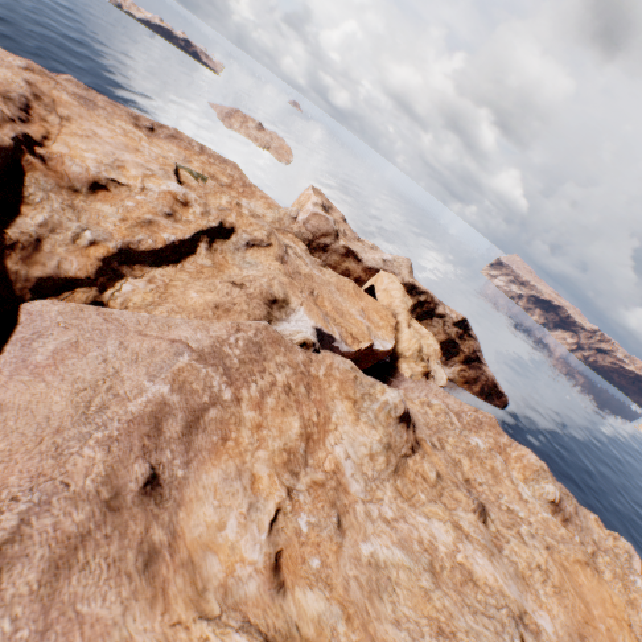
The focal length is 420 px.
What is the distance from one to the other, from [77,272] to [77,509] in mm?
16098

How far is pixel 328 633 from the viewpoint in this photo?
56.4 feet

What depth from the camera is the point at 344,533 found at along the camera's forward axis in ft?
72.0

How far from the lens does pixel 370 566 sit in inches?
830

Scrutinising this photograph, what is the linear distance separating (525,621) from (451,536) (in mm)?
5151

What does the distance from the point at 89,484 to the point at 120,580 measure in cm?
327

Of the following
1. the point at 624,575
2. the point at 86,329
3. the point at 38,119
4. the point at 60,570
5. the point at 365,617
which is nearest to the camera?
the point at 60,570

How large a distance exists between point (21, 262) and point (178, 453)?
46.7ft

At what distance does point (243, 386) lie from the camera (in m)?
23.4

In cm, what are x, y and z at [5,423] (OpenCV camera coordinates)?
(-1219, 392, 1654)

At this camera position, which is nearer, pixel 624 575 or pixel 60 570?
pixel 60 570

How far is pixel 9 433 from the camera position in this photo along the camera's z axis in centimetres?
1623

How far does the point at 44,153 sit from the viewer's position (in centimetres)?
2933

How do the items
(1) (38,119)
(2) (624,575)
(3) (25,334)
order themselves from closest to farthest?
1. (3) (25,334)
2. (1) (38,119)
3. (2) (624,575)

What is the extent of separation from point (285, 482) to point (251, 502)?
2.60m

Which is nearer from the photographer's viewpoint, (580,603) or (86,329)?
(86,329)

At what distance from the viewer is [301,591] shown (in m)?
17.8

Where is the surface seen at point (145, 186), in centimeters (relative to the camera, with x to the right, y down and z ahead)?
(-1529, -1176, 3615)

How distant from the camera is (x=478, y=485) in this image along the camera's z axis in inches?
1385

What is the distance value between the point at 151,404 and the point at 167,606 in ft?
24.3

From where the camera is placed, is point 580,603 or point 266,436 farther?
point 580,603

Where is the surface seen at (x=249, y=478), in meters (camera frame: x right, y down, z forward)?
(-3.33, 7.24, 19.99)

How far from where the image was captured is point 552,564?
93.1 ft
